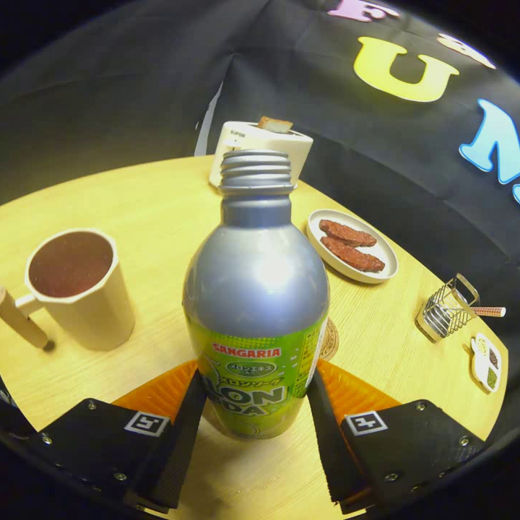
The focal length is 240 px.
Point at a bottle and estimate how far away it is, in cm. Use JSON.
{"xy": [256, 289], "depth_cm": 7.8}
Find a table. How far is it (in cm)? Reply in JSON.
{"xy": [150, 209], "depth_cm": 40.2}
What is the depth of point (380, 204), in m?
0.584
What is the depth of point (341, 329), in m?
0.279
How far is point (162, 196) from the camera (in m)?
0.445
